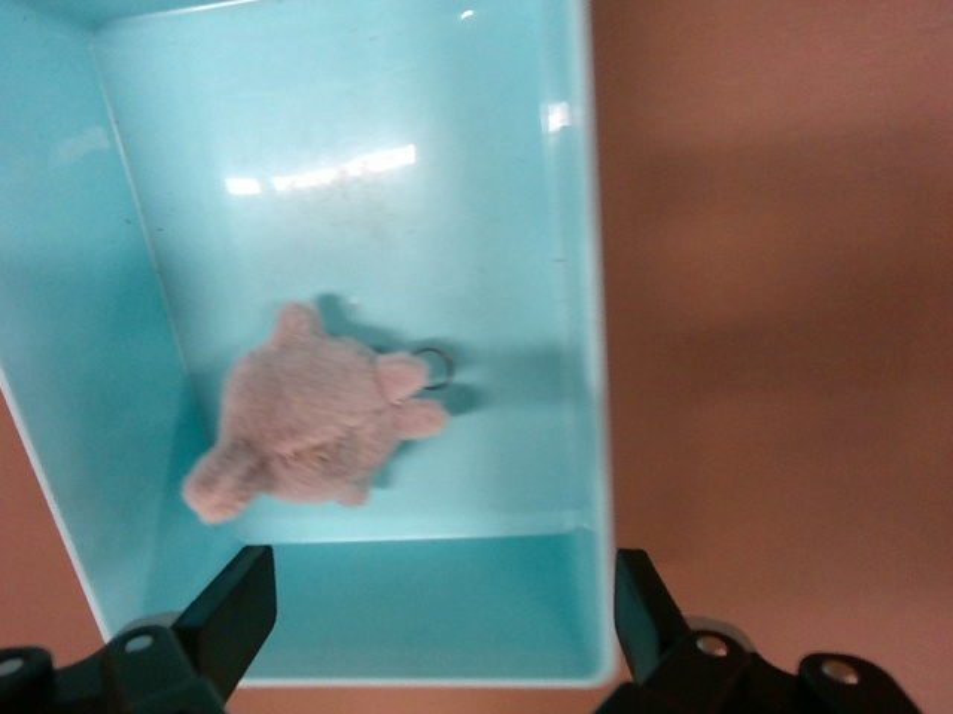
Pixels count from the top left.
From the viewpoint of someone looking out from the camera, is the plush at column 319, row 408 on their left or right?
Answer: left
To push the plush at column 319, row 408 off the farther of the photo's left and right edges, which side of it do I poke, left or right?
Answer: left
